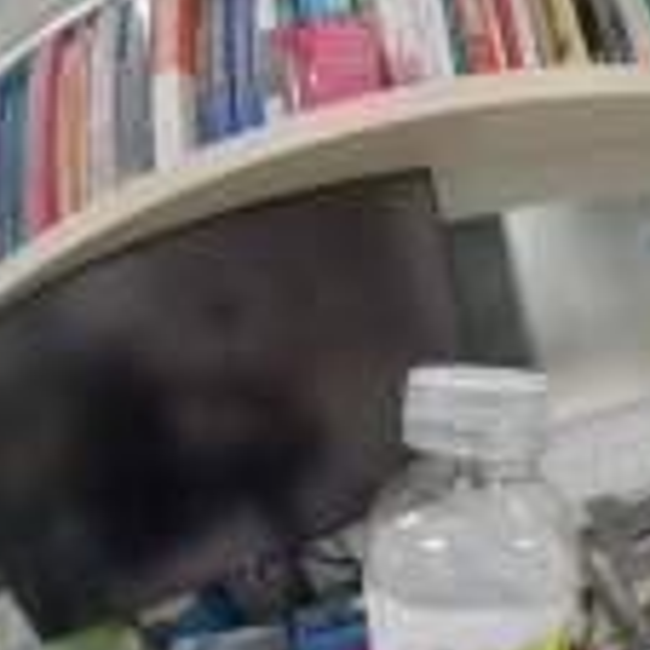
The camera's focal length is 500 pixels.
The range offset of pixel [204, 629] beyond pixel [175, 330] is 73 mm.
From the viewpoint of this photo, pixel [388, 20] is 319 mm away.
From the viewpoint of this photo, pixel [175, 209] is 369 mm away.
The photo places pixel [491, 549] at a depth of 86 mm.
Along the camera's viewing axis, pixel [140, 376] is 416 mm out.
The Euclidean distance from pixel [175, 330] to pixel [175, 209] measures 106 mm.
